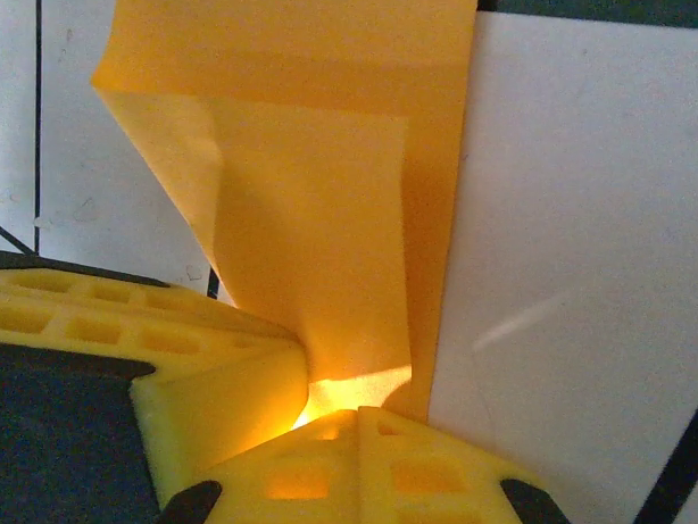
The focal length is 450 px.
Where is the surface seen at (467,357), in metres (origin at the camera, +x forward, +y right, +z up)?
(0.079, 0.021, -0.017)

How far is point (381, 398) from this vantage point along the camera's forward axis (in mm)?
90

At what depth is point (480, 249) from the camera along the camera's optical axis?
0.247 ft

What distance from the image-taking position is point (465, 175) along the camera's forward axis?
0.075m

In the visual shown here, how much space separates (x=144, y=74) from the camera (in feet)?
0.357

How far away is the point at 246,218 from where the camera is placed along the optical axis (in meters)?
0.099

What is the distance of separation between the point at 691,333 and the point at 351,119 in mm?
62

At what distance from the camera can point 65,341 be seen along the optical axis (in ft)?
0.221

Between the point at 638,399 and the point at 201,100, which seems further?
the point at 201,100

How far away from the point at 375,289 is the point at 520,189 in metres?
0.031

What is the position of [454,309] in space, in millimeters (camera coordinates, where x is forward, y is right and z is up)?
(79, 19, -8)

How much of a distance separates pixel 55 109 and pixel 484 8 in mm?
144

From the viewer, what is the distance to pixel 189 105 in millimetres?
105

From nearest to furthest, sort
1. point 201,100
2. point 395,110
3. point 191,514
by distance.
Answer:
point 191,514 < point 395,110 < point 201,100

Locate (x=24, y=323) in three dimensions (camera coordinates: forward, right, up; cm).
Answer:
(7.3, -5.3, -1.0)

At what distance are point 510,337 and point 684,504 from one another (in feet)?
0.107

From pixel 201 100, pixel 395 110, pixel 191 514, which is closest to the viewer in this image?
pixel 191 514

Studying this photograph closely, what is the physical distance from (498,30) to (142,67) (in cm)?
8.4

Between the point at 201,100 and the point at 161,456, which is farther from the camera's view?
the point at 201,100

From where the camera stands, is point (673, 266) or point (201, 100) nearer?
point (673, 266)

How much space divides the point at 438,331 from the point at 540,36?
0.050 meters

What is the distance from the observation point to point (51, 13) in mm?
142

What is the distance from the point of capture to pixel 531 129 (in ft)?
0.225
